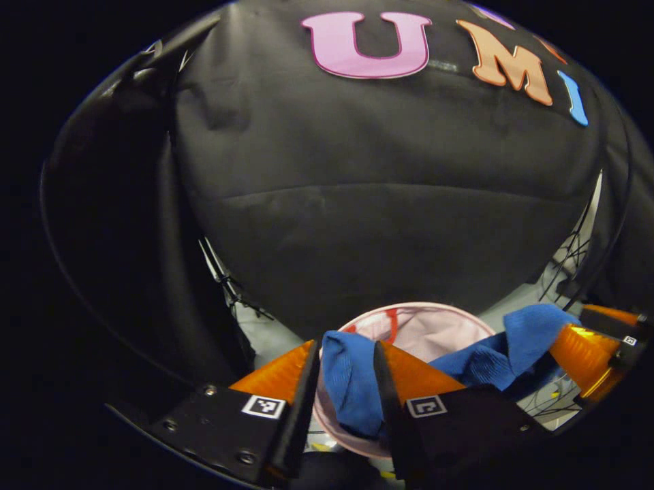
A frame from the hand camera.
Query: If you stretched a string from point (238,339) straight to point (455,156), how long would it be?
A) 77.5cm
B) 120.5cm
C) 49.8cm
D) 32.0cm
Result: A
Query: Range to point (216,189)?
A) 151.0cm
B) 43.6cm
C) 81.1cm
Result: B
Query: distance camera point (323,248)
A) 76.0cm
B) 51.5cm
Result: B
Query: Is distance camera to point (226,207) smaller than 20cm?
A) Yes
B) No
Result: B
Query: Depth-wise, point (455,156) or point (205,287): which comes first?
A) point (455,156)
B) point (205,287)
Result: A
